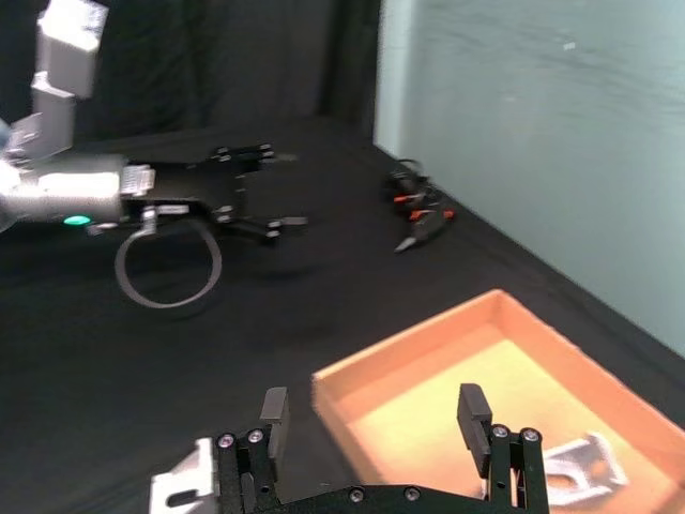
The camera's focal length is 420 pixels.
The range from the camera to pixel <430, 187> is 534 millimetres.
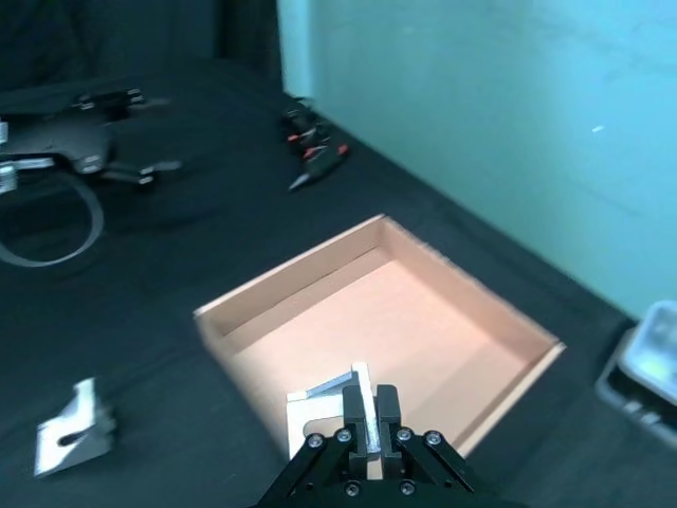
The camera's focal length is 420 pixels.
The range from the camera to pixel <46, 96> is 648 millimetres.
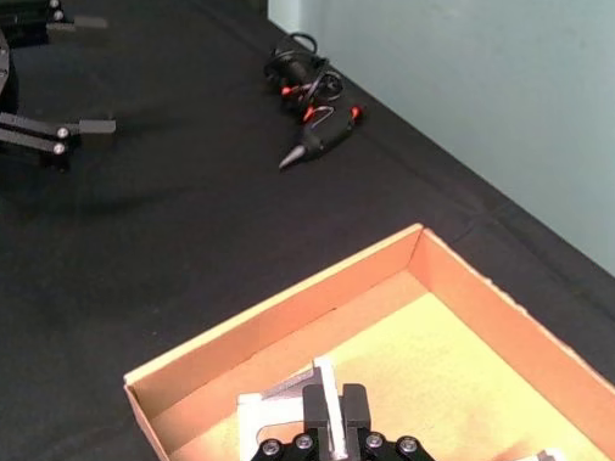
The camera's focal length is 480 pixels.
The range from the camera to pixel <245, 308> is 298 millimetres.
